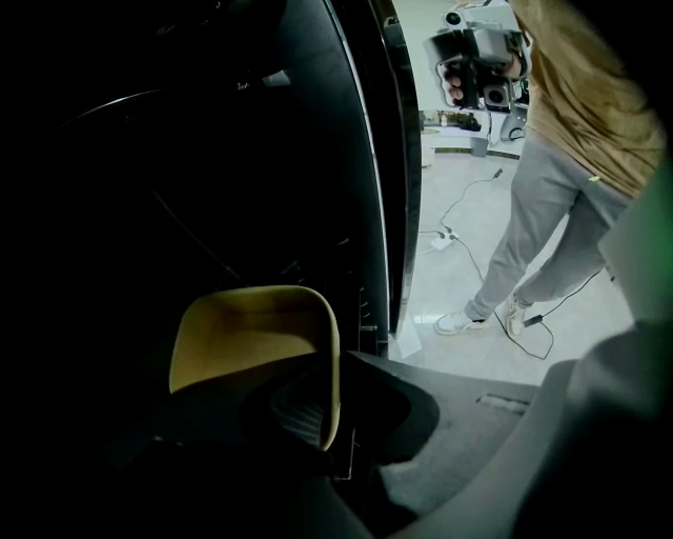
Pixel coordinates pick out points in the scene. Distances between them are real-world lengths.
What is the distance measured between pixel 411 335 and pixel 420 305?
15.6 cm

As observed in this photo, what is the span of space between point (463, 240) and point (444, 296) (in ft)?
1.409

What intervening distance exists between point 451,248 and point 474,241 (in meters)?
0.179

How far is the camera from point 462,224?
0.912m

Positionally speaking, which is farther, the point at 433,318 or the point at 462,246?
the point at 462,246

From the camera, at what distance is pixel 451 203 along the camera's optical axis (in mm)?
1048

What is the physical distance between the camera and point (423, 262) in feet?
2.834

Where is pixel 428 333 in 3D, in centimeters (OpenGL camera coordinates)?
(41.6, -28.7, -64.9)

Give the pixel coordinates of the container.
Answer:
[247,338]

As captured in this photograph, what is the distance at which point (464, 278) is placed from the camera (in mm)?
726

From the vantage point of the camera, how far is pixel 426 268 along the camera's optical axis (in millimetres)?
836

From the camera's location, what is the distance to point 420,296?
76.1 cm

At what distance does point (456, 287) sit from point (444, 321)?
0.216 meters

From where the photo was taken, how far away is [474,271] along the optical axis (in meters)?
0.722

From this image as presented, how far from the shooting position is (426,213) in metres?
1.076

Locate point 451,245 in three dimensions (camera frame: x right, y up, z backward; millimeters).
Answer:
(703, 157, -857)
